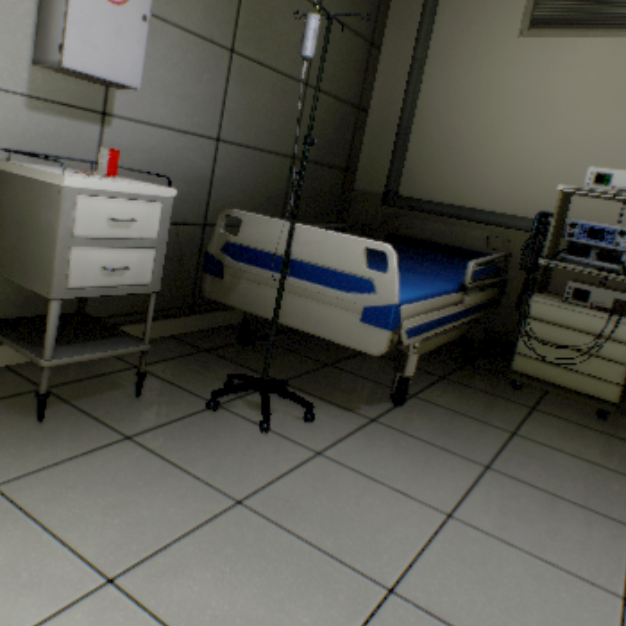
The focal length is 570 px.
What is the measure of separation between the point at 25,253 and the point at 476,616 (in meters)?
1.76

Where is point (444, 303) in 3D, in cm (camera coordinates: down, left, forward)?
(-6, -66, 304)

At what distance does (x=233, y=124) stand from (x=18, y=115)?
4.44ft

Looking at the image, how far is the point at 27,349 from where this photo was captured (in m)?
1.97

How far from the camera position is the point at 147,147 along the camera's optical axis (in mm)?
2716

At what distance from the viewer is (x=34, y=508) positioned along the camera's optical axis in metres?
1.53

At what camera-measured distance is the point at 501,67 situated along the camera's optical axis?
4093 mm

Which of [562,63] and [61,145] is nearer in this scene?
[61,145]

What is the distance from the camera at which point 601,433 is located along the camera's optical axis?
312 centimetres

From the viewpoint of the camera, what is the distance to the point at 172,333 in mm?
3248

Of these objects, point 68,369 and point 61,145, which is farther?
point 68,369

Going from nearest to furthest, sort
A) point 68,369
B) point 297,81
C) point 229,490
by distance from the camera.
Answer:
point 229,490 → point 68,369 → point 297,81

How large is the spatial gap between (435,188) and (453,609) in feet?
11.1

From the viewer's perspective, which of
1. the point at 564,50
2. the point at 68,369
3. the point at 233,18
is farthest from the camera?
the point at 564,50

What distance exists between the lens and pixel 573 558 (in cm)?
191

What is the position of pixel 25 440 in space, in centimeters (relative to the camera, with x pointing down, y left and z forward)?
(42, 95, 184)

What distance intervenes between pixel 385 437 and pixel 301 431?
1.23ft

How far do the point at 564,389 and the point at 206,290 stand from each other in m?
2.06

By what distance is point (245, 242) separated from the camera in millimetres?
2747

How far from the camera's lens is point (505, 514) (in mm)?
2086

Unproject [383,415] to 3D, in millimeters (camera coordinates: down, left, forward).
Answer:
(463, -310, 2726)

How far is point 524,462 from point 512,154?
241 cm
